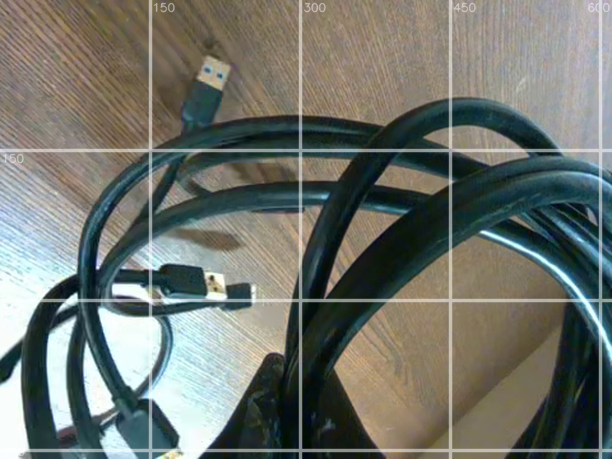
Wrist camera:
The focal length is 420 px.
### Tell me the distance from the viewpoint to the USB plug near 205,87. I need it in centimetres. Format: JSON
{"answer_cm": 19.5}

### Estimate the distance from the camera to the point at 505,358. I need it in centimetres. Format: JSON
{"answer_cm": 76.0}

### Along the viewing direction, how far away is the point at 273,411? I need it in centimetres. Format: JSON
{"answer_cm": 6.7}

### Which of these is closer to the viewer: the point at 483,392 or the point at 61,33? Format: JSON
{"answer": "point at 61,33"}

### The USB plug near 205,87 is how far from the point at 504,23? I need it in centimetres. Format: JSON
{"answer_cm": 21.6}

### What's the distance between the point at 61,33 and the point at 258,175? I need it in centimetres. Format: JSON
{"answer_cm": 11.8}

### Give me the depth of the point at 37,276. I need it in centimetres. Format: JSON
{"answer_cm": 20.6}

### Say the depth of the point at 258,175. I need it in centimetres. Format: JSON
{"answer_cm": 24.6}

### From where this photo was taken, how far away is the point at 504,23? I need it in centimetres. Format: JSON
{"answer_cm": 28.2}

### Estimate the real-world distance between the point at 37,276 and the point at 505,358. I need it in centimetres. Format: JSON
{"answer_cm": 77.8}

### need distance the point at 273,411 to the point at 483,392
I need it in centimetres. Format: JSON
{"answer_cm": 88.3}

